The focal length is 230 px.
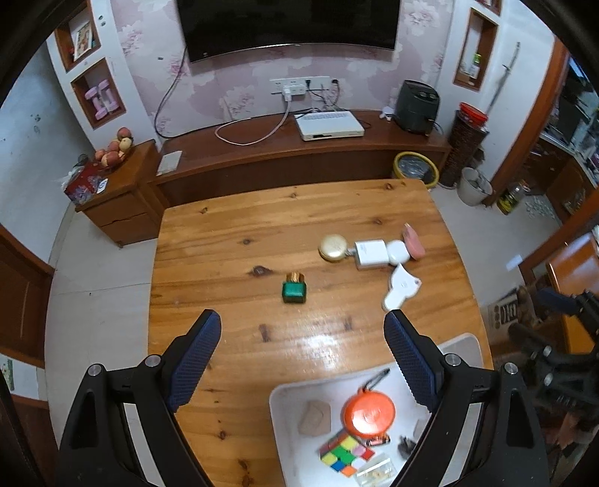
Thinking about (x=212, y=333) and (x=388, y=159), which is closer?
(x=212, y=333)

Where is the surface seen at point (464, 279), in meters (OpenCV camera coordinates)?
(0.341, 0.060, 0.387)

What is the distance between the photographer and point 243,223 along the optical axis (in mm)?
456

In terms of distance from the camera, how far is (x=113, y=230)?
1041 millimetres

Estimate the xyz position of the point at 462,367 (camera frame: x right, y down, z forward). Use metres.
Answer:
(0.061, 0.044, 0.062)

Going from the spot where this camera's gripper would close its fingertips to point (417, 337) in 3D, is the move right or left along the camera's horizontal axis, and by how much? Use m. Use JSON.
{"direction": "right", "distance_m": 0.051}

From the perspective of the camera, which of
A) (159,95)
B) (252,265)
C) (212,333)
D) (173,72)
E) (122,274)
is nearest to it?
(212,333)

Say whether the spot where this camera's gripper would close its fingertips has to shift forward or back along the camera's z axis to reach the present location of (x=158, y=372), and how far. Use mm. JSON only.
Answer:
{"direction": "back", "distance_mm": 67}

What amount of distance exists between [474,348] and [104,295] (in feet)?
5.51

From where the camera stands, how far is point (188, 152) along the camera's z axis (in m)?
1.06

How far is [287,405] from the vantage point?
292 millimetres

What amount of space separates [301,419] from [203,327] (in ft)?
0.96

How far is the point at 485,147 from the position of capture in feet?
3.61

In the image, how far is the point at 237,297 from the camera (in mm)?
382

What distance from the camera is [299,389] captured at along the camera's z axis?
0.30 m

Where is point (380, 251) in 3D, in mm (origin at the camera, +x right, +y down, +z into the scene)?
(141, 2, 390)

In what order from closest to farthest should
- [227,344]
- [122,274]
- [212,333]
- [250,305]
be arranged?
[212,333]
[227,344]
[250,305]
[122,274]

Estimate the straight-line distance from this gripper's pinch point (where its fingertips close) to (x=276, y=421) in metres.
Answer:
0.20

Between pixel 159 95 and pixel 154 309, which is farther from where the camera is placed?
pixel 159 95

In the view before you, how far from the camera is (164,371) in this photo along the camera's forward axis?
6.5cm

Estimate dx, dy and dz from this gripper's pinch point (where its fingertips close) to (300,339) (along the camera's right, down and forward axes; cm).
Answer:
(0.0, 10.6, 21.6)

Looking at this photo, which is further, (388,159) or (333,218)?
(388,159)

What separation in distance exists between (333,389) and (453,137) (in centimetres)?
149.8

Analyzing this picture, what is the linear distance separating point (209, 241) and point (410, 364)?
42.8 centimetres

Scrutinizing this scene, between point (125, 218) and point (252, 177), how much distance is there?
0.76 m

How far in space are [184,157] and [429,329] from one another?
1.26 metres

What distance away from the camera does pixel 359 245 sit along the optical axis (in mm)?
397
